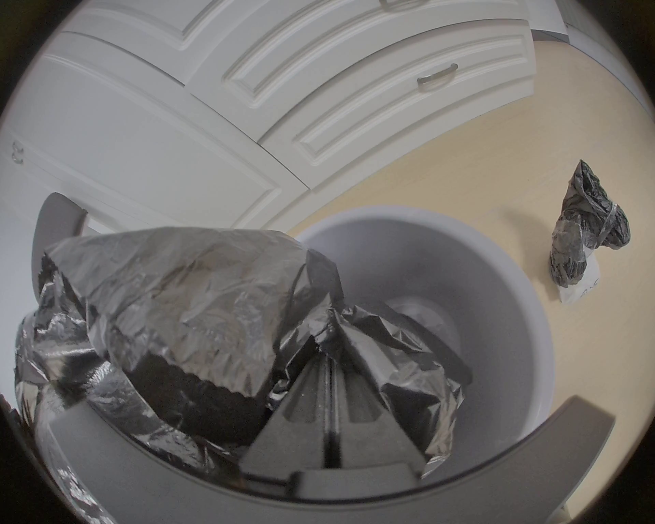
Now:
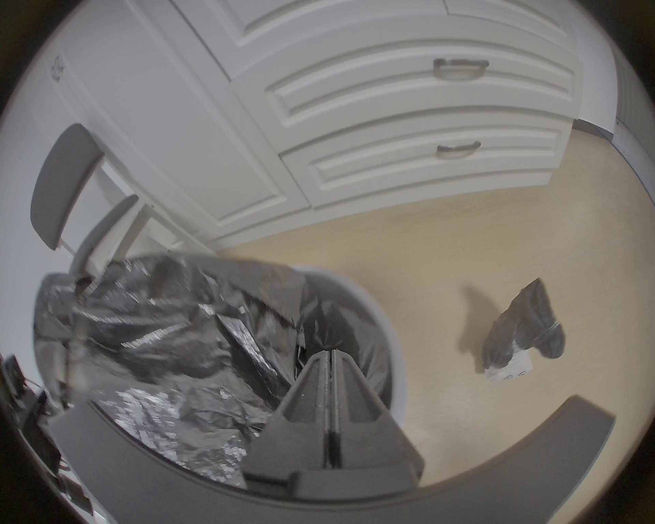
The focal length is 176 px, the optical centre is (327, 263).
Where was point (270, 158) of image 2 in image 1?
[250, 150]
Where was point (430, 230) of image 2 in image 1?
[443, 169]
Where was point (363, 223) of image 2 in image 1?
[370, 188]
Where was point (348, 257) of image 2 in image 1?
hidden
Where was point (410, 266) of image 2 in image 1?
[439, 210]
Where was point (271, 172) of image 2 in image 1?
[256, 166]
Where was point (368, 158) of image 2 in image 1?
[352, 113]
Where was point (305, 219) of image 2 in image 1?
[308, 206]
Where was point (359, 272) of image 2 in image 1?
hidden
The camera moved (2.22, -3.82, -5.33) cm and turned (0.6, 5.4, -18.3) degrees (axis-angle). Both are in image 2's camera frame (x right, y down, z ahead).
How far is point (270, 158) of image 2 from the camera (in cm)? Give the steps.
Same point in image 1: (250, 150)
Lens distortion: too large to triangulate
Estimated depth ~ 36.2 cm
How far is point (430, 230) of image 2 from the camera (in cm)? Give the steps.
Same point in image 1: (443, 169)
Lens distortion: too large to triangulate
Estimated depth ~ 41.0 cm
